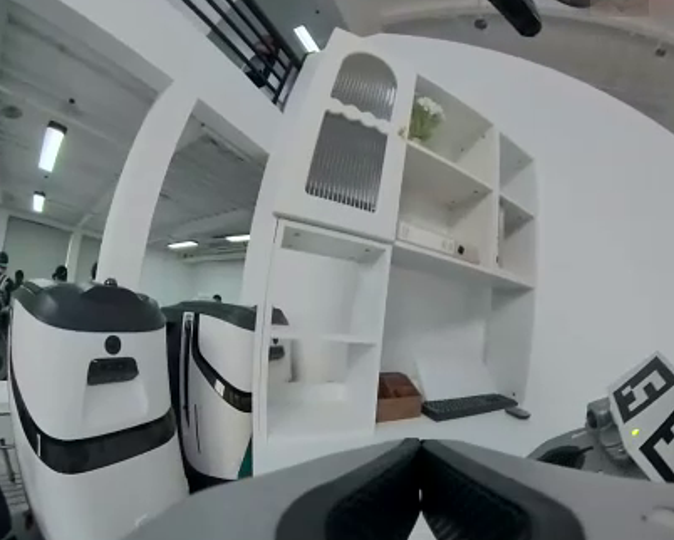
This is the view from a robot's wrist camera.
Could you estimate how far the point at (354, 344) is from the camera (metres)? Approximately 0.73 m.
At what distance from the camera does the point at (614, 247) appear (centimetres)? I'd estimate 64 cm.
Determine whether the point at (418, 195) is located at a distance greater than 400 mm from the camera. Yes
